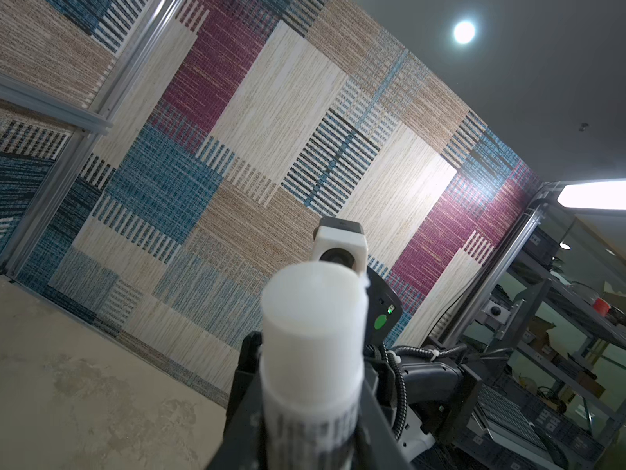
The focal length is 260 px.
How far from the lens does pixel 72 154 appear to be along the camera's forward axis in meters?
0.585

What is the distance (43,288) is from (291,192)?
2.108 feet

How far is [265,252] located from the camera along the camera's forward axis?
0.672 meters

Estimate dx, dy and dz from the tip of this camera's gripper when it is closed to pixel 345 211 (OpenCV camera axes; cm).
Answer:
(8.3, -10.6, 57.9)

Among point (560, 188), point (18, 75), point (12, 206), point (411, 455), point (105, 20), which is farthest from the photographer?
point (560, 188)

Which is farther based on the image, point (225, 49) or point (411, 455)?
point (225, 49)

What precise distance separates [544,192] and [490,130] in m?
0.226

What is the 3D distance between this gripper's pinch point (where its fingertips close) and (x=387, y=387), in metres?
0.177

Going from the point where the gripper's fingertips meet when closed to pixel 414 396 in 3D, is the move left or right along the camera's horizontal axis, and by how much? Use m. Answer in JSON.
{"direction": "right", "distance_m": 0.133}

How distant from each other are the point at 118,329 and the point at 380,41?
0.927 meters

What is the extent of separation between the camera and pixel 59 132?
545mm

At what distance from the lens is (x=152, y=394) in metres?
0.562

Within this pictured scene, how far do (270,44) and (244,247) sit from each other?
0.456 metres

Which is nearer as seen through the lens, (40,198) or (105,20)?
(105,20)

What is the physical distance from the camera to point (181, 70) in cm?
59.7

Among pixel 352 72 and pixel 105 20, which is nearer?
pixel 105 20

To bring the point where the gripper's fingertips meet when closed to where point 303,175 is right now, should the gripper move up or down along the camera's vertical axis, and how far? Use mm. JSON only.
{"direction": "up", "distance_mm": 187}

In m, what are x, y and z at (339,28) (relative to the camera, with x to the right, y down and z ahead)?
(0.063, -0.456, 0.607)

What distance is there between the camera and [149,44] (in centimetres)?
57.3

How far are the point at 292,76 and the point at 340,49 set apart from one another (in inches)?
5.09

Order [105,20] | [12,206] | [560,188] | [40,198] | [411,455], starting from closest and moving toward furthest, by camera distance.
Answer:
[411,455]
[105,20]
[12,206]
[40,198]
[560,188]

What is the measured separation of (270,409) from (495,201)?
84.4 centimetres

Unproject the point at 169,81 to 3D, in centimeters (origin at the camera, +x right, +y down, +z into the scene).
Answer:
(-33.3, -33.3, 59.8)

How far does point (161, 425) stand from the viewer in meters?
0.523

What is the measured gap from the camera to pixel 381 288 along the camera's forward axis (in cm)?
24.8

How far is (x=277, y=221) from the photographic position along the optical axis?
663mm

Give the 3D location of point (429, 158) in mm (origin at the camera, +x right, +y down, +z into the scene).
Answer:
(298, -185, 677)
